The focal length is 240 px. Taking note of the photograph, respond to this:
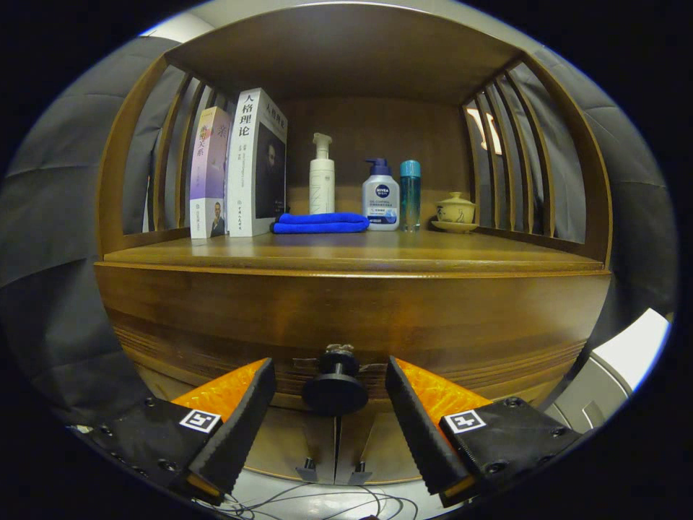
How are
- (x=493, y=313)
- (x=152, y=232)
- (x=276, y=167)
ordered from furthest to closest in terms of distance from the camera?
(x=276, y=167)
(x=152, y=232)
(x=493, y=313)

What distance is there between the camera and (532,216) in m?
0.263

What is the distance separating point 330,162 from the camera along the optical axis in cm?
35.9

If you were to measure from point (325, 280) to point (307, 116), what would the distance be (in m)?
0.480

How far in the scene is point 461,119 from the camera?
415 mm

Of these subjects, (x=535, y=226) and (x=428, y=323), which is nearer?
(x=428, y=323)

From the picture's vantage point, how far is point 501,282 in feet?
0.439

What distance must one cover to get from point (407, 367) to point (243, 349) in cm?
11.5

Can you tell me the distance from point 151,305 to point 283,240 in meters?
0.148

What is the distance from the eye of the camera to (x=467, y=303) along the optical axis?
137 millimetres

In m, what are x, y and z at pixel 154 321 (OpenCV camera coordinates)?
(-0.170, 0.061, 0.151)

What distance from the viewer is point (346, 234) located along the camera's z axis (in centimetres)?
30.2

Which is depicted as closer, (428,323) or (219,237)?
(428,323)

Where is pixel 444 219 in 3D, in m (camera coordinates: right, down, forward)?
(0.173, -0.084, 0.389)

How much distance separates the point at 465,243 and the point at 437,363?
0.477 ft

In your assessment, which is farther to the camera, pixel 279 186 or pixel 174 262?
pixel 279 186

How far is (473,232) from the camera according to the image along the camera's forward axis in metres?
0.418

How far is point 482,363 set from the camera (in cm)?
14.7

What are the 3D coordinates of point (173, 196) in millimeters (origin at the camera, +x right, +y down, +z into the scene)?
(-253, -112, 269)

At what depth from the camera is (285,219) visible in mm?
310

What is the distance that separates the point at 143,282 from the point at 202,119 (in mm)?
279

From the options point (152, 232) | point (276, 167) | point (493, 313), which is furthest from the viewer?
point (276, 167)

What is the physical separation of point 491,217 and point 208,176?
18.82 inches
